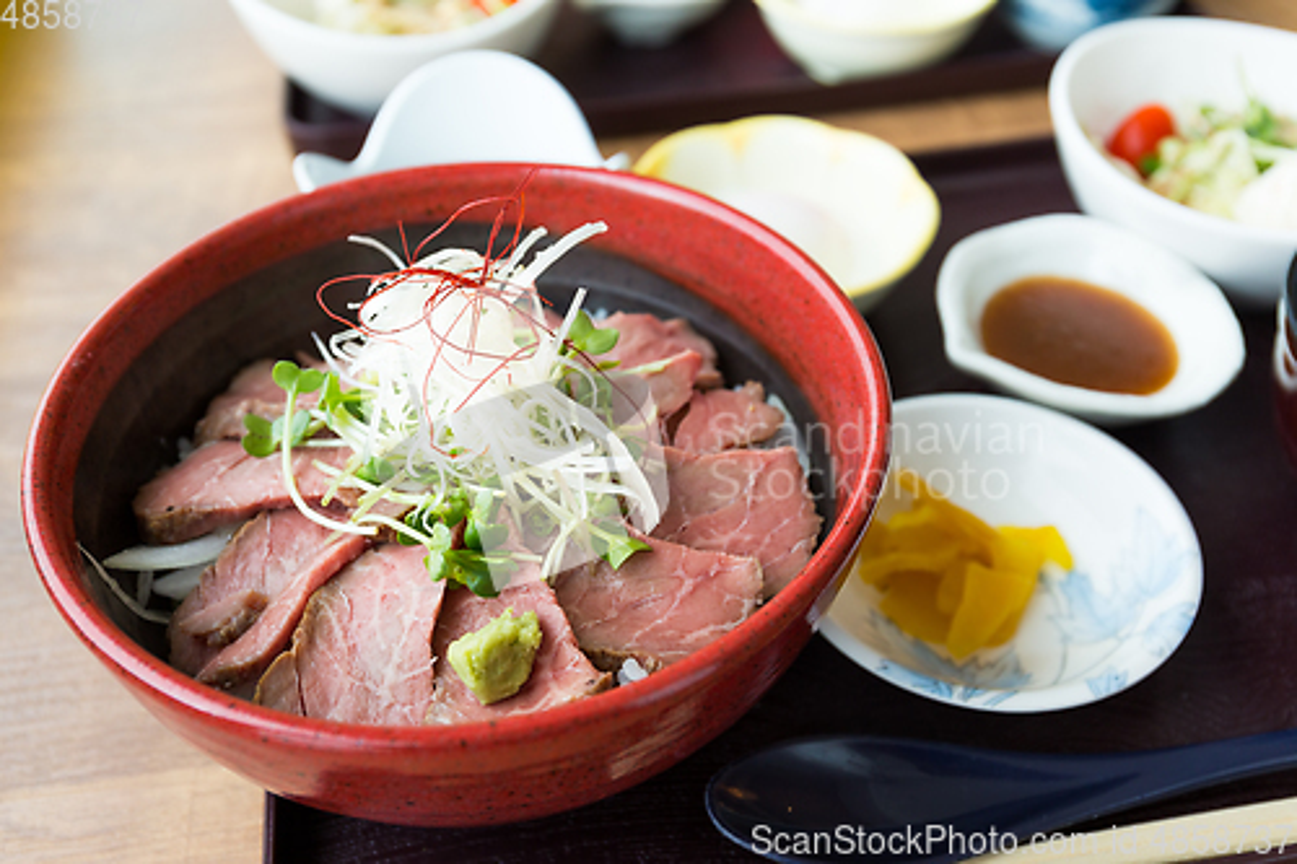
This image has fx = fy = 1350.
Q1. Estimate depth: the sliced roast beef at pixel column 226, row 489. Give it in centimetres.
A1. 27.4 cm

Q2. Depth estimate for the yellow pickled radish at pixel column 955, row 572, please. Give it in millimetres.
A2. 306 mm

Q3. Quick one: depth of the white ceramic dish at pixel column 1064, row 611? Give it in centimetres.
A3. 30.8 cm

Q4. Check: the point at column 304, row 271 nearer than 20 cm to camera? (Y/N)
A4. N

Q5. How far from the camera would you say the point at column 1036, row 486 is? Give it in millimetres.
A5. 329 mm

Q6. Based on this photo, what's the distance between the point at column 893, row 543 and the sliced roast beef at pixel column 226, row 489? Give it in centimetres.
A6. 14.8 cm

